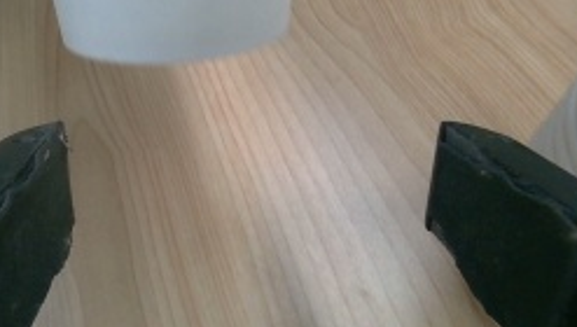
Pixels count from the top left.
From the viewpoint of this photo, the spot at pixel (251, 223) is 19 cm away.
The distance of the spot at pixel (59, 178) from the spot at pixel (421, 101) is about 16 cm.
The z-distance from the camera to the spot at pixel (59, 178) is 9 cm.
